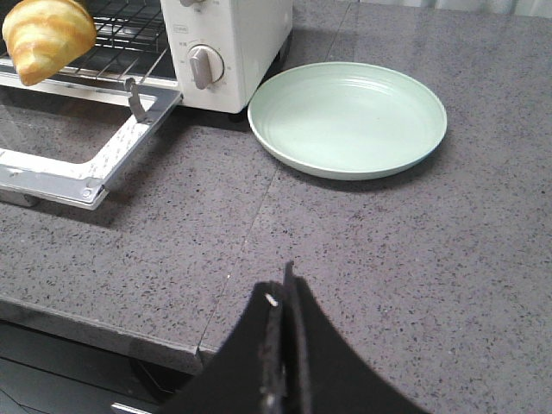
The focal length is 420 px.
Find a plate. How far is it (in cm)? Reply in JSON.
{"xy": [334, 120], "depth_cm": 45.6}
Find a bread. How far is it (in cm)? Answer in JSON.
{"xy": [47, 34], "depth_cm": 37.9}
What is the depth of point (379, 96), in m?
0.48
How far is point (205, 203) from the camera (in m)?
0.38
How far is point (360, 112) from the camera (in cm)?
46.5
